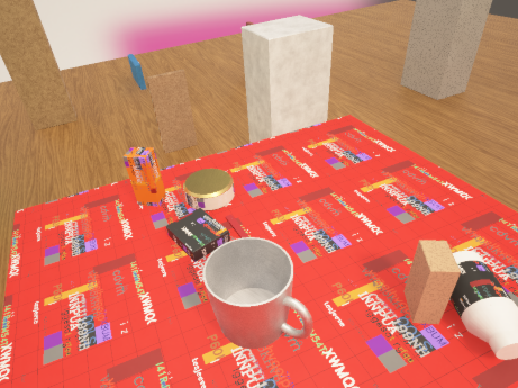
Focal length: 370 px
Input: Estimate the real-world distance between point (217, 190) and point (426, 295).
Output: 33.1 cm
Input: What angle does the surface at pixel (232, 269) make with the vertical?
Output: 5 deg
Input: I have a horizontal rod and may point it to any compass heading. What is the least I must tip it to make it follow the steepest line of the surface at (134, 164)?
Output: 90 deg
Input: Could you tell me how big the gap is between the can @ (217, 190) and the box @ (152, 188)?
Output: 3.8 cm
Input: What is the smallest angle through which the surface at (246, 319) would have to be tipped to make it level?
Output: 86 deg
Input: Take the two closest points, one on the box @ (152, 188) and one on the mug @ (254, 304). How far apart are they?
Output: 22.9 cm
